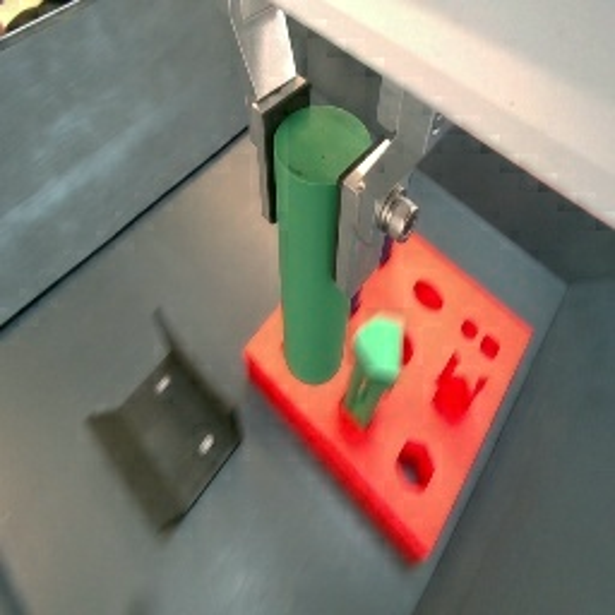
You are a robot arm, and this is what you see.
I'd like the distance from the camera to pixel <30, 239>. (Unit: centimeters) 47.0
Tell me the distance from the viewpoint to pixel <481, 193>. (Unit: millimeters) 536
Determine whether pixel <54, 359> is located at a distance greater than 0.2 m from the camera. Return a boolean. True
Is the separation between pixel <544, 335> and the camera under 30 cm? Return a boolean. False
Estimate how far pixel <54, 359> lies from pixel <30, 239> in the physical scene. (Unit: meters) 0.123
